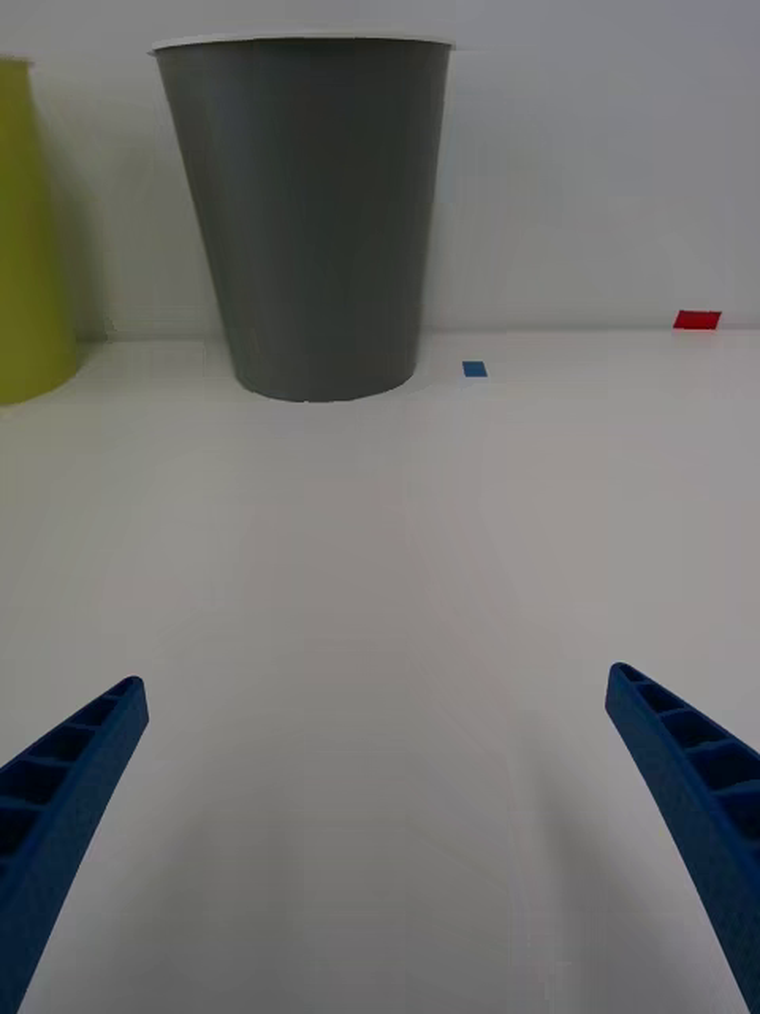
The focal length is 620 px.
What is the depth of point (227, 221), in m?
0.415
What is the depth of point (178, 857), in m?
0.187
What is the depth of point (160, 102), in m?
0.517
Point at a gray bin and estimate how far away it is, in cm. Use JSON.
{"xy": [312, 198], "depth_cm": 39.4}
